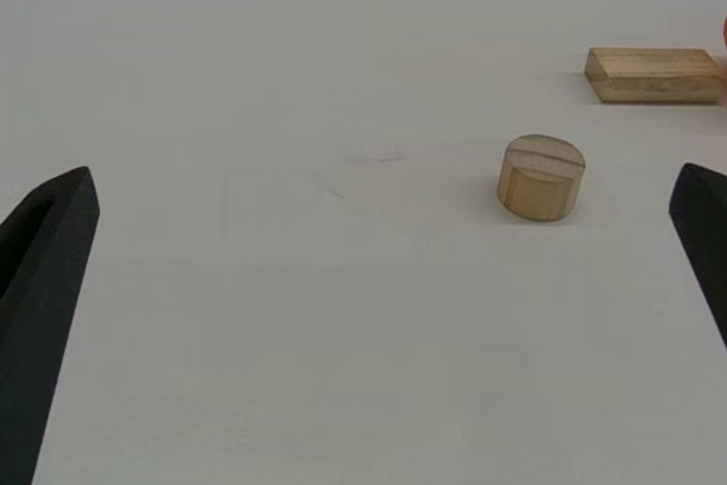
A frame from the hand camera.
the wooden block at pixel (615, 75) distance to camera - 14.4 inches
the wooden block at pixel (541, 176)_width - 1.2 inches
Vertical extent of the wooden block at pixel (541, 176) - 0.8 inches
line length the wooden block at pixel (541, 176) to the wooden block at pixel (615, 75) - 4.1 inches
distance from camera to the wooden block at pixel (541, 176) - 11.6 inches
